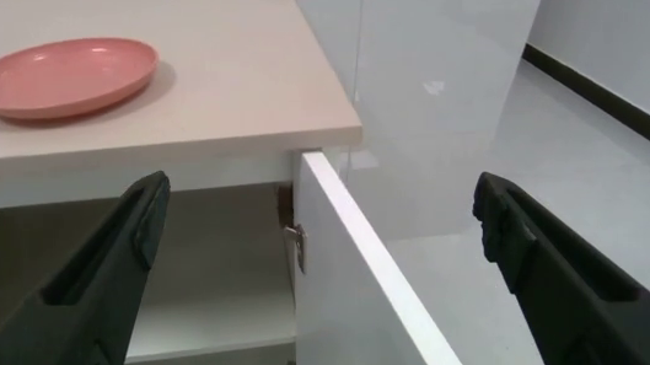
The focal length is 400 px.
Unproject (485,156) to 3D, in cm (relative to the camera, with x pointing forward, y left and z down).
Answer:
(118.1, -45.5, -7.2)

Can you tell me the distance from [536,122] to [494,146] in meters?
0.244

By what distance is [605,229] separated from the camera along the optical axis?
1.231 m

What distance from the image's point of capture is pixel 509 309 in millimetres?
1036

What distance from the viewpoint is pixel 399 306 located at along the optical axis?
0.722 ft

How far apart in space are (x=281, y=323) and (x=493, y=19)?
0.789 metres

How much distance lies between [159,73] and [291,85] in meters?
0.141

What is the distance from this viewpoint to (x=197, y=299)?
0.591 metres

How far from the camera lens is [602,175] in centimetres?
140.1

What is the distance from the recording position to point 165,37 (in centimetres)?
47.6

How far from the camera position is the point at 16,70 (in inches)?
15.09

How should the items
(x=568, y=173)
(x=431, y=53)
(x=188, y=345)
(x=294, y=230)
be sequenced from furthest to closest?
(x=568, y=173) > (x=431, y=53) > (x=188, y=345) > (x=294, y=230)

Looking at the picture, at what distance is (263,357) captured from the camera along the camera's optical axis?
0.783 metres

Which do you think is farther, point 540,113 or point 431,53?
point 540,113

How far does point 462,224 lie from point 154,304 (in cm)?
102.3

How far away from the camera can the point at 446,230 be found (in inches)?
52.53

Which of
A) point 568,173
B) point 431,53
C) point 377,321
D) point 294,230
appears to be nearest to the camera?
point 377,321

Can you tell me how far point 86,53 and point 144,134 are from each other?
18.9cm

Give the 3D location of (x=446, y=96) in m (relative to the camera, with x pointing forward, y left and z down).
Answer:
(1.027, -0.299, -0.213)

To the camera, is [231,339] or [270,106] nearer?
[270,106]

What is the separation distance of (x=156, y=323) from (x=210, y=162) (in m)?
0.353

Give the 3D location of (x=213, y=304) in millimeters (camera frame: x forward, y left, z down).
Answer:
(585, 169, 183)

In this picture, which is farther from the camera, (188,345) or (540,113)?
(540,113)
